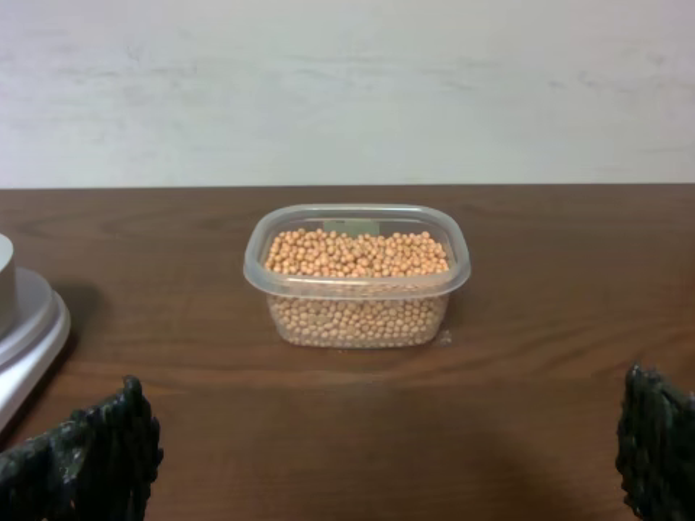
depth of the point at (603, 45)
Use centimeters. 53.0
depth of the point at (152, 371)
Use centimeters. 34.0
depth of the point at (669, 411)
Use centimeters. 7.3
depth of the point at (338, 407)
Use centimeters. 30.4
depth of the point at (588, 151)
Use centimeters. 59.6
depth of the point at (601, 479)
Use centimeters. 25.1
